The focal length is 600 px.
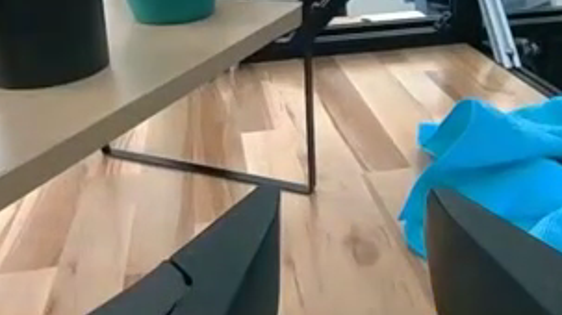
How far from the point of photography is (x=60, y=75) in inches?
10.80

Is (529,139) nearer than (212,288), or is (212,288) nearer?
(212,288)

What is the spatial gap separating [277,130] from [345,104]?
8.8cm

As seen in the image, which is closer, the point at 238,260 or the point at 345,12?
the point at 238,260

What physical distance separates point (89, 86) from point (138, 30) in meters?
0.086

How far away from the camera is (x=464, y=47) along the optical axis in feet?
2.477

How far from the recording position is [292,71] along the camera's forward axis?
2.293 ft

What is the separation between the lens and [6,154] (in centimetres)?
21.5

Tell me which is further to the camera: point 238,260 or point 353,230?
point 353,230

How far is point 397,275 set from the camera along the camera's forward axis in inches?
14.28

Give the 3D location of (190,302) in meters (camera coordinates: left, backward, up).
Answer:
(0.010, -0.065, -0.015)

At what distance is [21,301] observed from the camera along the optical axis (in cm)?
36.3

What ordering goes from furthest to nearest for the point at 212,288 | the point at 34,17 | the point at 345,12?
the point at 345,12
the point at 34,17
the point at 212,288

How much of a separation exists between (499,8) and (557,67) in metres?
0.148

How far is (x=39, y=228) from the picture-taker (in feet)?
1.411

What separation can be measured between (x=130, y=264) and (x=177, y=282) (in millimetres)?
333

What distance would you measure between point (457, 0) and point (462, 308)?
717 mm

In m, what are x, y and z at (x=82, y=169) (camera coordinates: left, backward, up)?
(0.164, -0.507, -0.009)

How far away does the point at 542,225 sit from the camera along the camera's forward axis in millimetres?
353

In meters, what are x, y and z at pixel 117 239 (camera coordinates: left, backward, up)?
(0.109, -0.413, -0.055)

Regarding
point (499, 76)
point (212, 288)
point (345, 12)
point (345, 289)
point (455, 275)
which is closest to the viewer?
point (212, 288)

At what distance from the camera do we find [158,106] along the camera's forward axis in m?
0.271

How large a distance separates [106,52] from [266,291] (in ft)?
0.779
